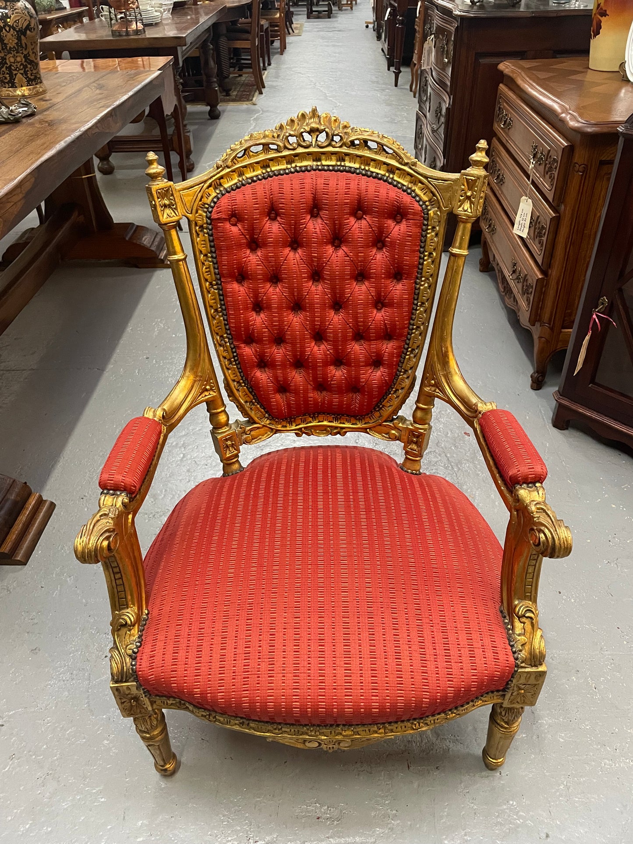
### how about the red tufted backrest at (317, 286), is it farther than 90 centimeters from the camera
yep

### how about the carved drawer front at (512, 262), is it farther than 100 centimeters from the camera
yep

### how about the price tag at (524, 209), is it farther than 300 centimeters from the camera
nope

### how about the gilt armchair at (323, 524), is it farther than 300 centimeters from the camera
nope

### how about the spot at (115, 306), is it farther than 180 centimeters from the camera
yep

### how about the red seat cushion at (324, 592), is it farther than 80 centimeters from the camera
yep

